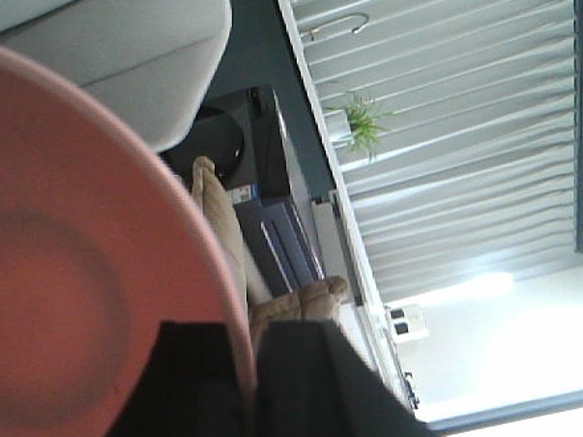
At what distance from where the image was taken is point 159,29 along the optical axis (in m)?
1.016

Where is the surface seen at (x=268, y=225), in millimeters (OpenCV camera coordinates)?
(-66, 21, 1847)

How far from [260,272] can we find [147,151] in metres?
1.787

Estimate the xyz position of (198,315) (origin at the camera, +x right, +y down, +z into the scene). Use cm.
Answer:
(-2.1, 2.1, 14.3)

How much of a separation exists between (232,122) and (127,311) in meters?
1.937

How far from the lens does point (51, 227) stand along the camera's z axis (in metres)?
0.154

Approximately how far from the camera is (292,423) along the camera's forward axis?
9.0 centimetres

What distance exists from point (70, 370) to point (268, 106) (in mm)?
1990

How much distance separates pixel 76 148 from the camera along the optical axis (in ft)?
0.435

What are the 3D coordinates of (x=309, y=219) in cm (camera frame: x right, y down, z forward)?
(5.8, 0.2, 216.5)

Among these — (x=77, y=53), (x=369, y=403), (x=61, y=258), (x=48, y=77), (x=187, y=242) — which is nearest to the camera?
(x=369, y=403)

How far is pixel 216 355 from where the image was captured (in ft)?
0.335

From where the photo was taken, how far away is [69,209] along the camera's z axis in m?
0.150

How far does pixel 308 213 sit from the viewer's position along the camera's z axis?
215.8 centimetres

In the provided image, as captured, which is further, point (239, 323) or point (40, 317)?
point (40, 317)

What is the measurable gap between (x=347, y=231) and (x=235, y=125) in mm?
565

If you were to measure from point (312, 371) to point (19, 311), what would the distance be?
0.093 meters

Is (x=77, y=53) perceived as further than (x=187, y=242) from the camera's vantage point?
Yes

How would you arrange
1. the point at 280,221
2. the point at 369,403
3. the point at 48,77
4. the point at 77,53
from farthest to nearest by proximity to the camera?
the point at 280,221 → the point at 77,53 → the point at 48,77 → the point at 369,403

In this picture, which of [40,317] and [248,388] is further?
[40,317]

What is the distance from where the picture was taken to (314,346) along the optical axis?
0.350 feet

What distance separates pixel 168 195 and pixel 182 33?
0.973m

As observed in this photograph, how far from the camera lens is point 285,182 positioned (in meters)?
1.859
